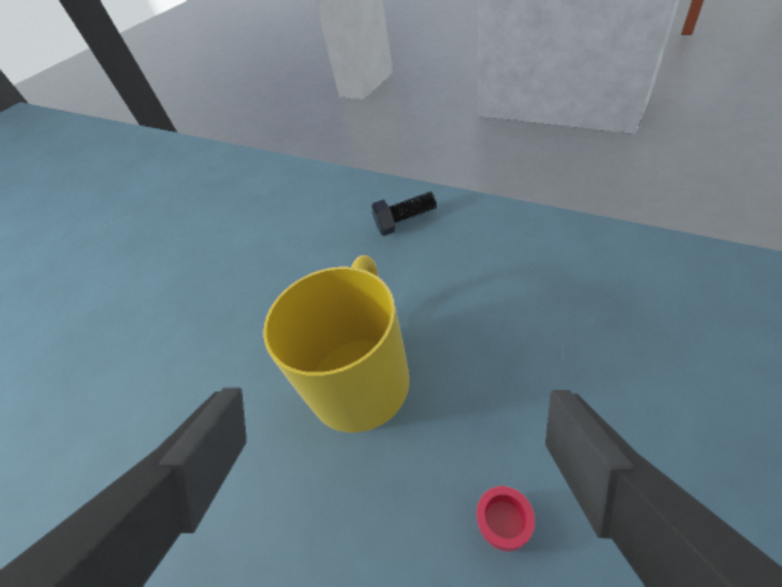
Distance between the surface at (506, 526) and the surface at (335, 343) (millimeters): 180
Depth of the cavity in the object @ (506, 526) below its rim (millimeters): 14
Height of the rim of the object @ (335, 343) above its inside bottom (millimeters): 85
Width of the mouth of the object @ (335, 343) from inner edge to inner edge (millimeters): 81
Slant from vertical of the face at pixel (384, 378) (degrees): 1
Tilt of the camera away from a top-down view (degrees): 41
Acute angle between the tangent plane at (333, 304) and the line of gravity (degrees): 1
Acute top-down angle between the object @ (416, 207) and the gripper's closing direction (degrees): 21
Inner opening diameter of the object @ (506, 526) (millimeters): 23
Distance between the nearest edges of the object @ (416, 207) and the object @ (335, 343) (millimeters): 87
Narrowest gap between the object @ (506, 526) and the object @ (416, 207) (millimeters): 256
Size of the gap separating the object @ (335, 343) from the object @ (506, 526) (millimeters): 82
